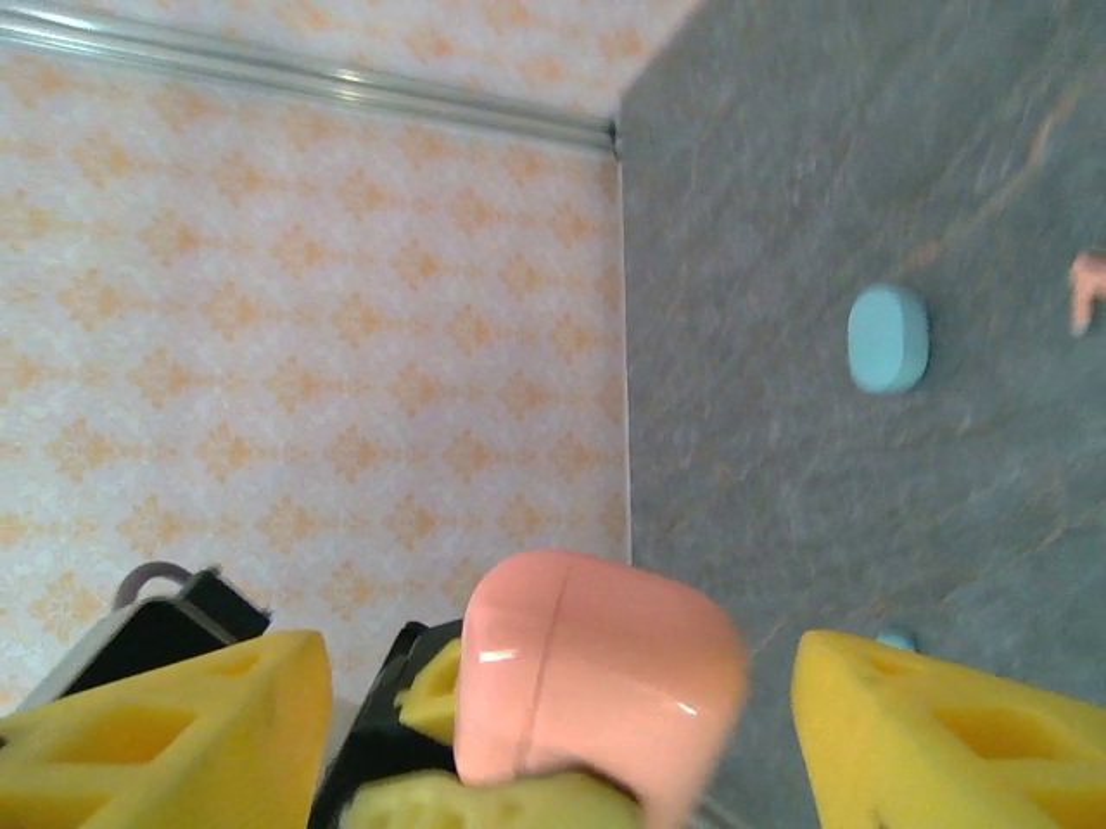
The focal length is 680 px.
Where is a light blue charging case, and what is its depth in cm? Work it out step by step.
Location: (889, 320)
Endpoints: (888, 285), (888, 392)
Size in pixels = 392 − 285 = 107 px
True size ≈ 6.1 cm
Distance = focal length × true size / size in pixels = 680 × 6.1 / 107 = 38.8 cm
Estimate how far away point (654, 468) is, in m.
0.675
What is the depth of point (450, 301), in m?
0.769
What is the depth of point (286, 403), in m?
0.693
